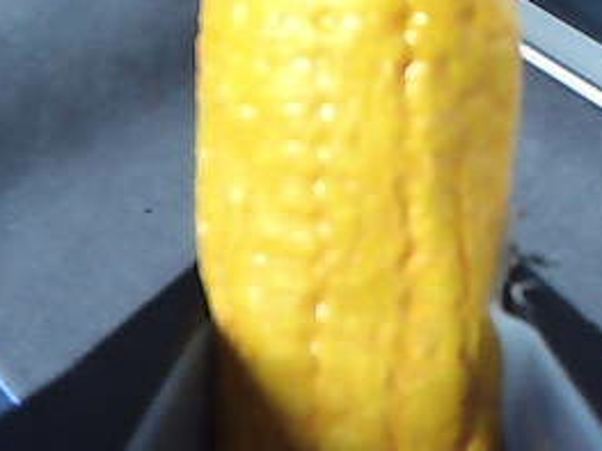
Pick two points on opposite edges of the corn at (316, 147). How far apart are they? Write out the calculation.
True size ≈ 3.3 cm
Opposite edges: (197, 147), (513, 147)
Size in pixels = 513 - 197 = 316 px
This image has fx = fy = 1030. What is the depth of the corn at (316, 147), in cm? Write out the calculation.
Distance = focal length · true size / size in pixels = 1030 · 3.3 / 316 = 10.8 cm
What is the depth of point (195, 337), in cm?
10.4
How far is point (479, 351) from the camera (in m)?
0.11
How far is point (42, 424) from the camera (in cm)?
8.7
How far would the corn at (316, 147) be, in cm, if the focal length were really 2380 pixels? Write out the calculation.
Distance = focal length · true size / size in pixels = 2380 · 3.3 / 316 = 24.9 cm
